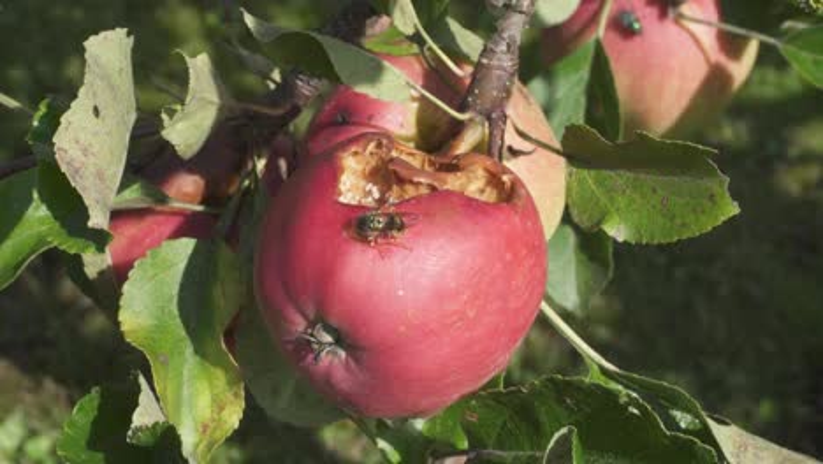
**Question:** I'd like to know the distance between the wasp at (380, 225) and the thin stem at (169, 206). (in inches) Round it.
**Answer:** About 5 inches

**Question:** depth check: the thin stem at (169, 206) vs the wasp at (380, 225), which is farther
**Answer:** The thin stem

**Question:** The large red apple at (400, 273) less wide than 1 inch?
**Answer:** No

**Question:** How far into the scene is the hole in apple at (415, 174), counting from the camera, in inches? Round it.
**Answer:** About 18 inches

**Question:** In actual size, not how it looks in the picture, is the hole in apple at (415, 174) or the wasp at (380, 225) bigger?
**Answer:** The hole in apple

